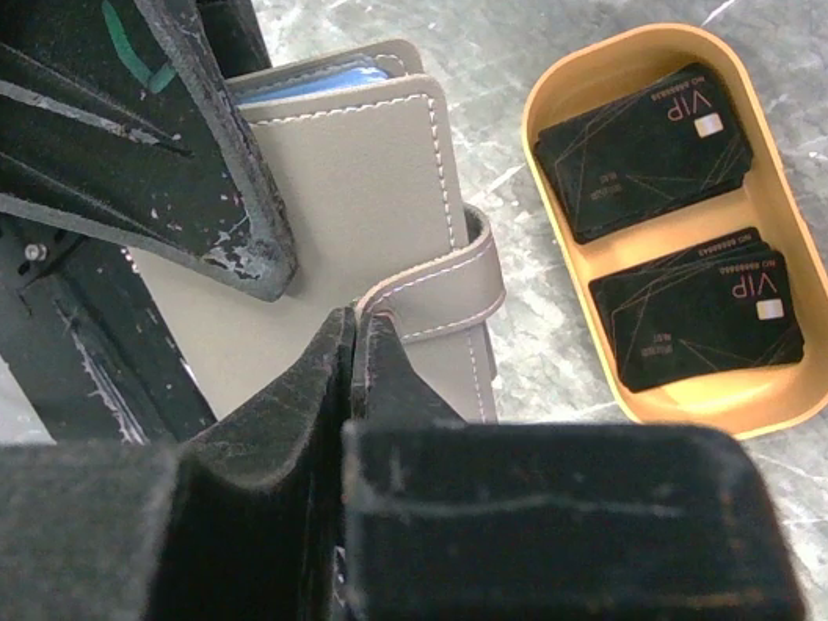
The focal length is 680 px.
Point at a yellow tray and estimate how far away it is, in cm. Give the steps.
Pixel: (751, 402)
Edge pixels: (610, 40), (757, 433)
Size in the image = sqrt((757 - 610)^2 + (433 - 40)^2) = 420 px
Real size: about 19.0 cm
Depth = focal length * real size / size in the image = 680 * 19.0 / 420 = 30.8 cm
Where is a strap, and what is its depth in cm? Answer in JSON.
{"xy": [438, 298], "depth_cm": 14.7}
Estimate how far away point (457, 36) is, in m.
0.376
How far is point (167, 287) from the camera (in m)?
0.157
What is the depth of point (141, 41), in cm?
11.8
